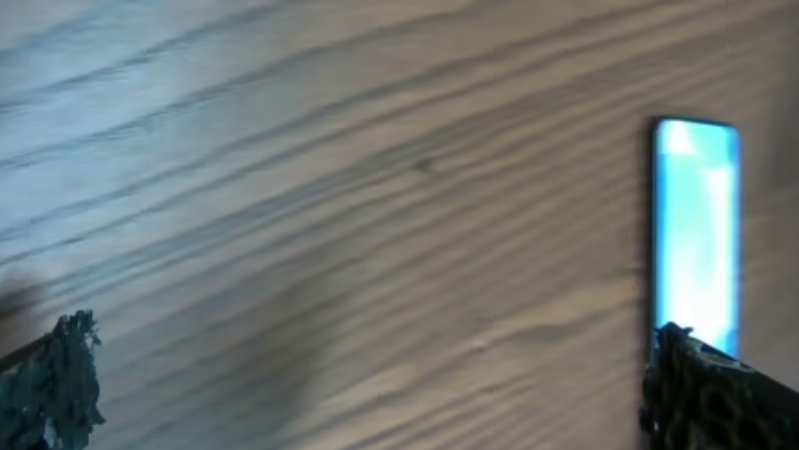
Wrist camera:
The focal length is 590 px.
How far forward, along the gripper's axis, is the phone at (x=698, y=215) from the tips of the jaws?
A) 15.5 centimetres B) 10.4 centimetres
A) 15.5 centimetres
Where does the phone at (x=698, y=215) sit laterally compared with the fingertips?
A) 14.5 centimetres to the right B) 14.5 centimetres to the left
A) 14.5 centimetres to the right
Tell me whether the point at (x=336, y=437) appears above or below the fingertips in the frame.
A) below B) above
A) below
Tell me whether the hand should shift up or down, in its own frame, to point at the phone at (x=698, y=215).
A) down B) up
A) down
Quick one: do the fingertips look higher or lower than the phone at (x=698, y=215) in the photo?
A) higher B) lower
B) lower
